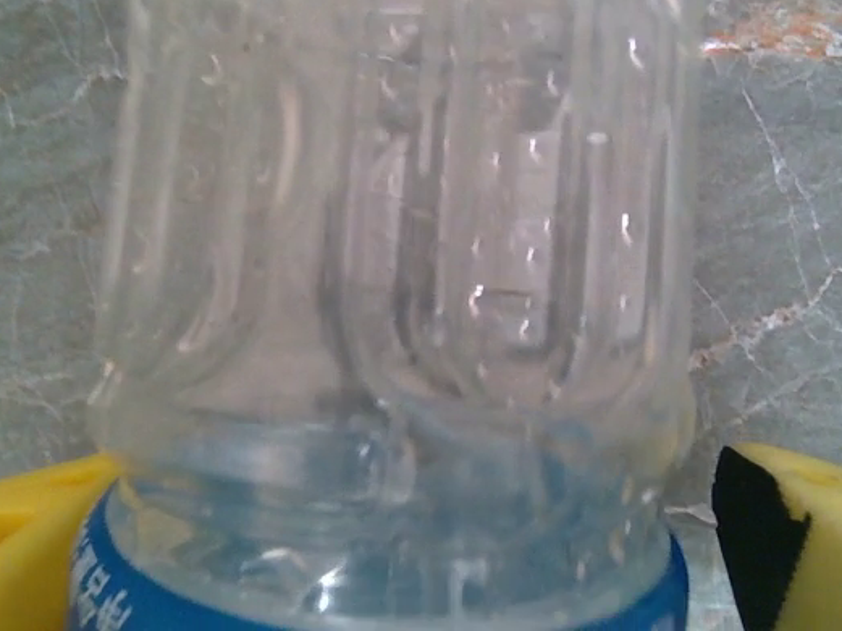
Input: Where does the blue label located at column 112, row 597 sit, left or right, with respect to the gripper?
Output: left
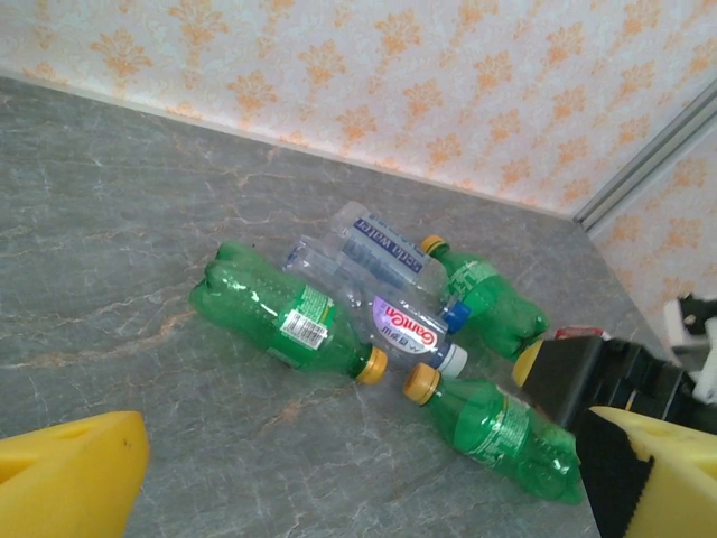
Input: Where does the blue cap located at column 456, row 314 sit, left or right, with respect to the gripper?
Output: right
